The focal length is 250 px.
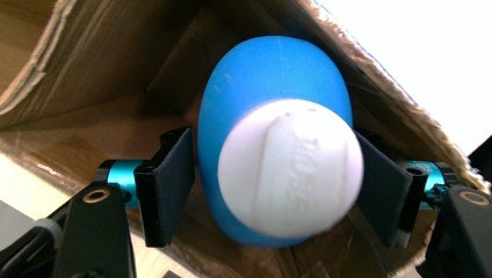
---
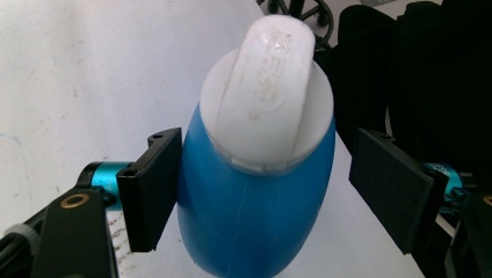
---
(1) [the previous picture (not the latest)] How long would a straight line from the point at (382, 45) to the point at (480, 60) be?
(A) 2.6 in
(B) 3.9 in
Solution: (B)
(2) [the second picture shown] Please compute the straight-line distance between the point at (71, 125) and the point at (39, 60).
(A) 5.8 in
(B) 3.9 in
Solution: (B)
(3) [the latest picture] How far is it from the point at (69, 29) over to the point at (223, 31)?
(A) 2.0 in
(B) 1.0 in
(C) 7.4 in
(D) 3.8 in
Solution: (C)
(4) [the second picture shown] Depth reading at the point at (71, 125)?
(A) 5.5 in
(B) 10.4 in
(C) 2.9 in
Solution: (B)
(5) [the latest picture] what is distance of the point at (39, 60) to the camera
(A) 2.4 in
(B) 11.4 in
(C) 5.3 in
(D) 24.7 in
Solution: (B)
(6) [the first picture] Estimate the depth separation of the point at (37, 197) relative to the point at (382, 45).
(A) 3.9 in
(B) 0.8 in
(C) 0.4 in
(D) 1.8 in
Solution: (D)
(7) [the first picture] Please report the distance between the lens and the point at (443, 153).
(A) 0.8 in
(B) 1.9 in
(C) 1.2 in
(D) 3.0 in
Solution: (D)
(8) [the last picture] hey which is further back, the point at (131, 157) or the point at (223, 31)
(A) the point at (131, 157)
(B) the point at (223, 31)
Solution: (B)
